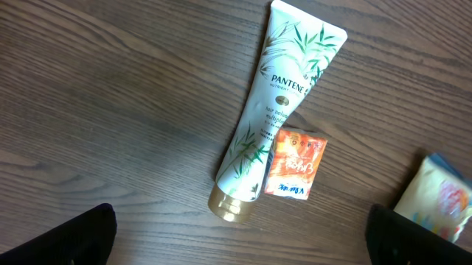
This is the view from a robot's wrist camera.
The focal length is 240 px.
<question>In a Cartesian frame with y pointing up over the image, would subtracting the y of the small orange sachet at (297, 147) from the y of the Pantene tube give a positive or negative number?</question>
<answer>Positive</answer>
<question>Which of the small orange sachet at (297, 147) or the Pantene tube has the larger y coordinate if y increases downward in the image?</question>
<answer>The small orange sachet</answer>
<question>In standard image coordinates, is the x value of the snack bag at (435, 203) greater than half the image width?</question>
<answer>Yes</answer>
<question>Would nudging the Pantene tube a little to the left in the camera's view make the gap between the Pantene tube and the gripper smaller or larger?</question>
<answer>Smaller</answer>
